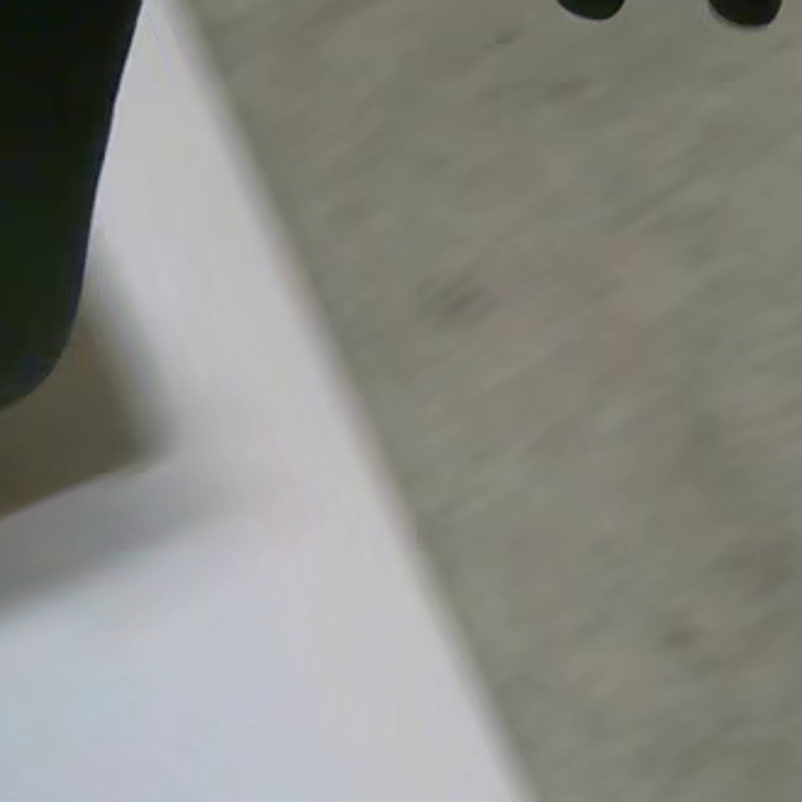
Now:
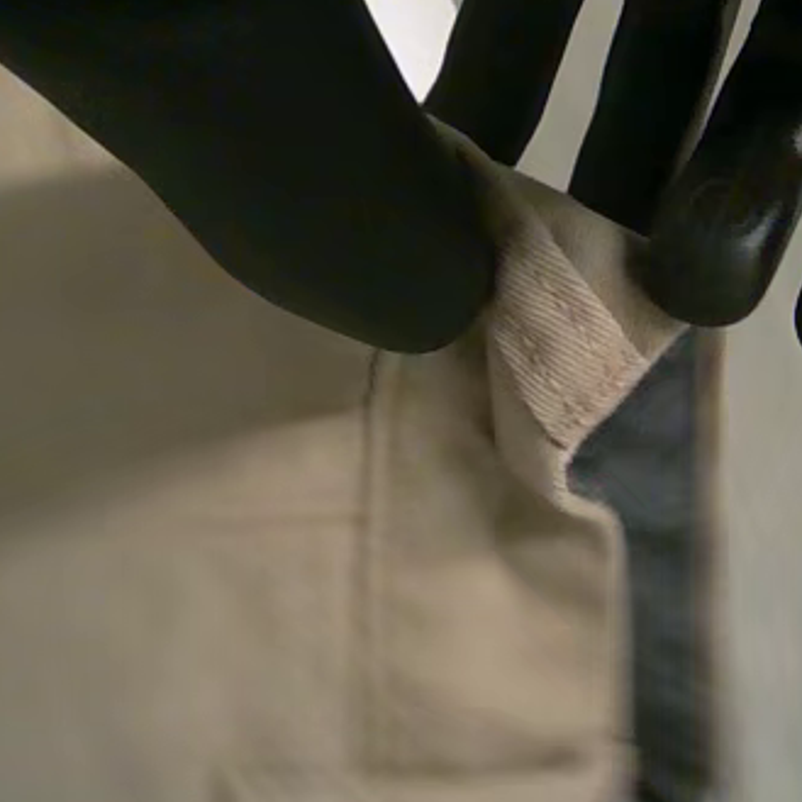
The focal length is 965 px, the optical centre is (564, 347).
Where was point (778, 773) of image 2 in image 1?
[634, 799]
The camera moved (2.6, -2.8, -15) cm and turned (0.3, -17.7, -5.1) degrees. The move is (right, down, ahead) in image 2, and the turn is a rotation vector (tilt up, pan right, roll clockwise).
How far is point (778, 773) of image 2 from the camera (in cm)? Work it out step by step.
Match in image 1: (634, 799)
Lens distortion: small
Corrected for the turn = (634, 799) rotated by (-0.3, 17.7, 5.1) degrees = (906, 855)
Parallax in x = 906 - 778 = 128 px
Pixels from centre = 906 - 564 = 342 px
Depth = (focal length * move right - pixels from centre * move ahead) / parallax = (965 * 2.6 - 342 * (-15)) / 128 = (2509 - (-5130)) / 128 = 7639 / 128 = 59.7 cm
